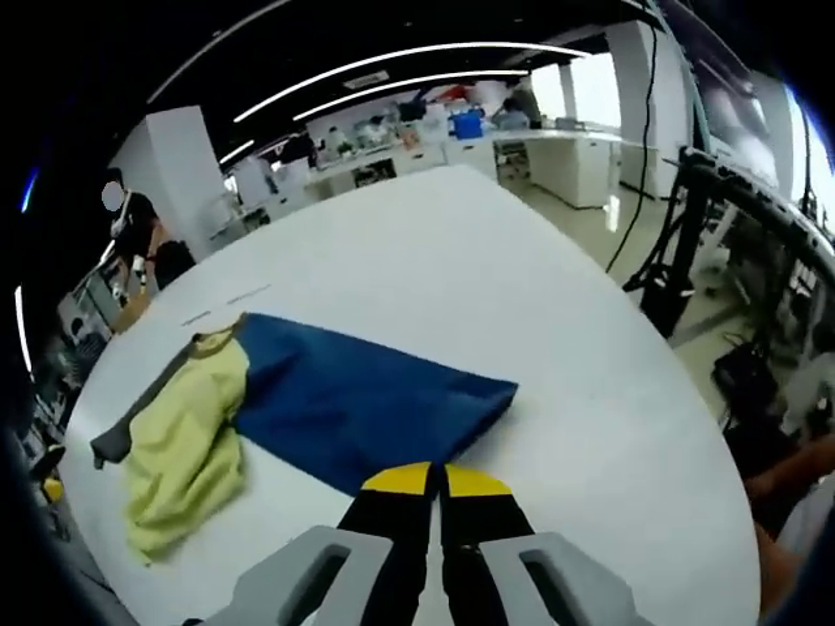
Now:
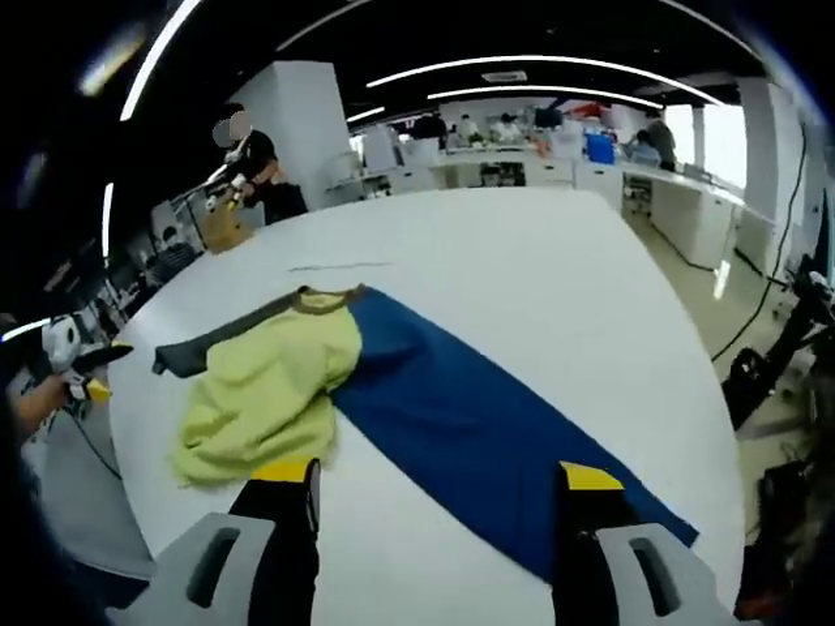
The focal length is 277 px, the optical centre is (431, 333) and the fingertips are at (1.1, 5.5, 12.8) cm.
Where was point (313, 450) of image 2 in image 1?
[229, 479]
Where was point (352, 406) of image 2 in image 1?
[251, 426]
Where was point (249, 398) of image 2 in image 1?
[170, 455]
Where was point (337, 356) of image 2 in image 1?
[227, 384]
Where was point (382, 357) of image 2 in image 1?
[267, 372]
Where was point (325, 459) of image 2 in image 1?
[242, 487]
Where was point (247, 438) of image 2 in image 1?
[172, 492]
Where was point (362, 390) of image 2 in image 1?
[256, 409]
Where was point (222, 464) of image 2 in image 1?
[164, 526]
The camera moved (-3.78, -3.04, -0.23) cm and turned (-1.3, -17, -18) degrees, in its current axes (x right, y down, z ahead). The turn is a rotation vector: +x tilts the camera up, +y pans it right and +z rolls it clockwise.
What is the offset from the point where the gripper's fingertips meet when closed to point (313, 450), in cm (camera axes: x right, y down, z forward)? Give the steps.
Same point in image 1: (229, 479)
Lens distortion: too large to triangulate
Depth ≈ 19.9 cm
Right of the camera ≈ -9.6 cm
Down from the camera ≈ 9.6 cm
From the fingertips = (right, down, depth) − fingertips = (-9.6, 9.6, 19.9) − (1.1, 5.5, 12.8) = (-10.7, 4.1, 7.1) cm
Between the fingers? no
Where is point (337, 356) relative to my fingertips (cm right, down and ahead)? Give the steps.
Same point in image 1: (227, 384)
Lens distortion: too large to triangulate
Depth ≈ 25.1 cm
Right of the camera ≈ -8.9 cm
Down from the camera ≈ 2.2 cm
From the fingertips = (right, down, depth) − fingertips = (-8.9, 2.2, 25.1) − (1.1, 5.5, 12.8) = (-10.0, -3.3, 12.3) cm
Between the fingers? no
